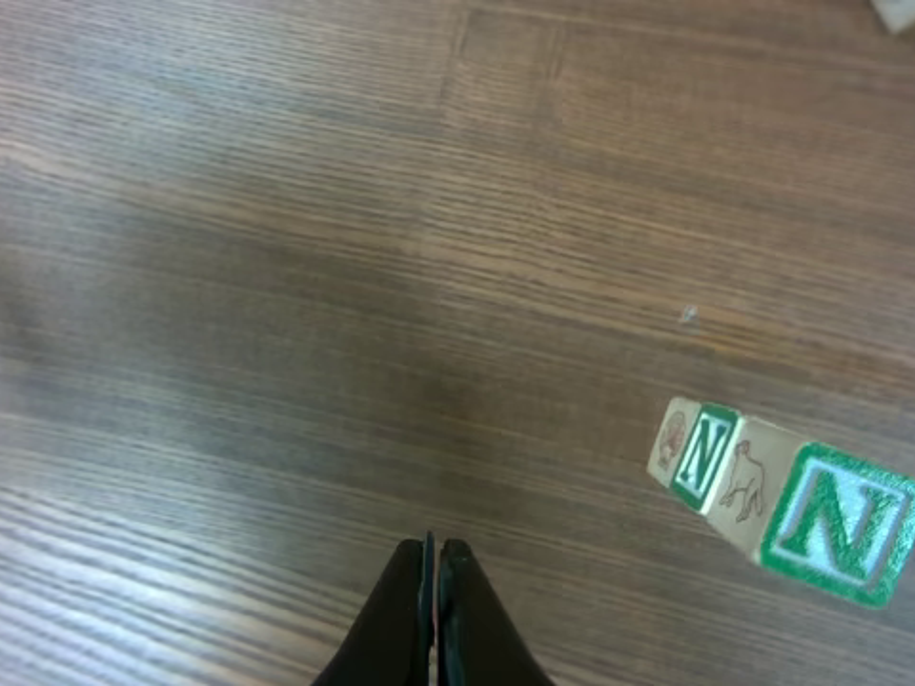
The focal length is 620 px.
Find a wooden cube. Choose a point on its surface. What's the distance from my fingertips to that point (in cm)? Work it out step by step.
Where the fingertips would meet: pixel (433, 568), depth ≈ 9.5 cm
Wooden cube: pixel (818, 513), depth ≈ 13.4 cm
Ahead = object depth - fingertip depth = 13.4 - 9.5 = 3.9 cm
Right of the fingertips ≈ 8.4 cm
Down from the fingertips ≈ 0.3 cm
Straight-line distance = sqrt(ahead^2 + right^2 + down^2) = sqrt(3.9^2 + 8.4^2 + 0.3^2) = 9.3 cm
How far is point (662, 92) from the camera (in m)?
0.225
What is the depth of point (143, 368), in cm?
24.1
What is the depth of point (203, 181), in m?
0.239
